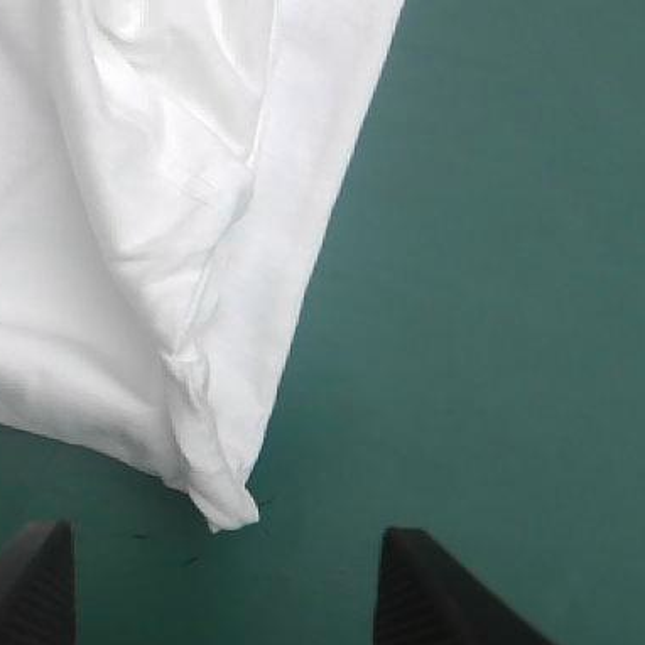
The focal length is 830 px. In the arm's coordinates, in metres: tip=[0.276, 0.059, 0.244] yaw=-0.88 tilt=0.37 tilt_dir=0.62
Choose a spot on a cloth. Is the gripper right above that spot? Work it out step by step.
Cloth: pixel (32, 215)
Where the gripper would land: (206, 469)
Offset right in the picture: about -0.059 m
Offset up in the picture: about 0.082 m
Picture right, in the arm's axes = (cos(yaw), sin(yaw)) = (cos(-0.88), sin(-0.88)) = (0.637, -0.771)
Picture up, in the arm's axes = (-sin(yaw), cos(yaw)) = (0.771, 0.637)
Move = offset right * picture right + offset up * picture up = -0.059 * (0.637, -0.771) + 0.082 * (0.771, 0.637) = (0.026, 0.098) m
Target = tip + move = (0.276, 0.059) + (0.026, 0.098) = (0.302, 0.157) m
Length of the move = sqrt(0.026^2 + 0.098^2) = 0.101 m
Lined up (within 0.02 m)? 0.101 >= 0.02, so no
